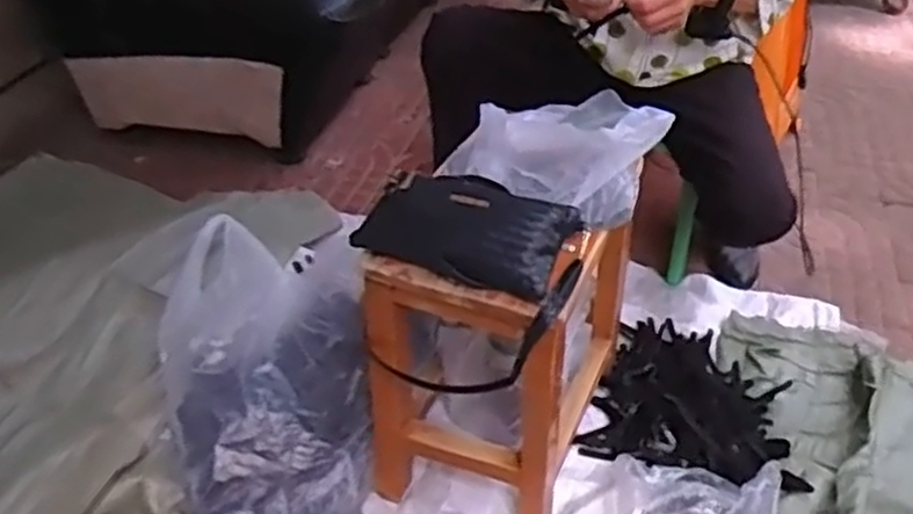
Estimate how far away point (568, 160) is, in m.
0.984
